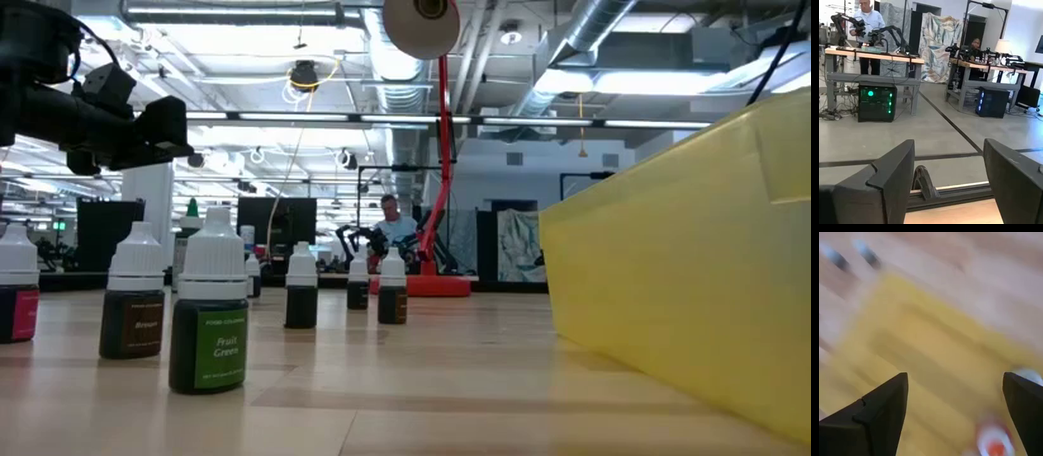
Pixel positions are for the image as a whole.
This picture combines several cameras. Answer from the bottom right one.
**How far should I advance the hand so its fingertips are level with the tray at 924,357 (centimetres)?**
17 cm ahead.

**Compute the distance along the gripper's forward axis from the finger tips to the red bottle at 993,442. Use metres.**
Something like 0.10 m.

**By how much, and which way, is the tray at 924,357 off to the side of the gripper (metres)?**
Best guess: 0.03 m to the left.

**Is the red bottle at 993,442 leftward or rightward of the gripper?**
That's right.

